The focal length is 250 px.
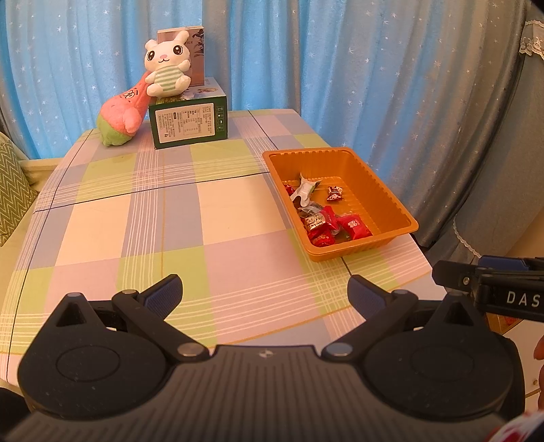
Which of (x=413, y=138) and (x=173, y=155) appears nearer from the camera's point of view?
(x=173, y=155)

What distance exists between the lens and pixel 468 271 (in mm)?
140

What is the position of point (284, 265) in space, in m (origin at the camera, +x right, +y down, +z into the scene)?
(0.030, 0.078, 0.396)

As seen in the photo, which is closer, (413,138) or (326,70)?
(326,70)

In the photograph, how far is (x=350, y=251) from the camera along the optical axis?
398 millimetres

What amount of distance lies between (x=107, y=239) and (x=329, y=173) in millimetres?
492

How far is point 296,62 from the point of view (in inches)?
29.98

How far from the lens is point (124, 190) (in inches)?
19.78

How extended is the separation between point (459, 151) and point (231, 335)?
1353mm

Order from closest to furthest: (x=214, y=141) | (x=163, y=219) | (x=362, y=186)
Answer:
(x=163, y=219) → (x=362, y=186) → (x=214, y=141)

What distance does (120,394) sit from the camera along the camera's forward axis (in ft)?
0.127

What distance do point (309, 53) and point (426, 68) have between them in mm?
509

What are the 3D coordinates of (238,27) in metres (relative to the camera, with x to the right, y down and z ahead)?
(-0.093, -0.652, 0.704)

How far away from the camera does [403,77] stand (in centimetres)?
81.9

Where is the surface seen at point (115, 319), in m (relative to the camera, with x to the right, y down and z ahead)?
(-0.059, 0.041, 0.081)

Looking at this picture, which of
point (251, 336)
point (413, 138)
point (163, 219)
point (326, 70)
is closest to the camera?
point (251, 336)

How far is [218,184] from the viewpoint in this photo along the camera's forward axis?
535 millimetres

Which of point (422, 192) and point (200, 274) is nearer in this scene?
point (200, 274)

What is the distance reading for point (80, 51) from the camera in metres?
0.671

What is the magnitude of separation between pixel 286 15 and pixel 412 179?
0.953m

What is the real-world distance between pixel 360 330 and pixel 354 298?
0.058 m

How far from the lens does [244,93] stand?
3.058 feet

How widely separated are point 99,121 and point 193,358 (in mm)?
774
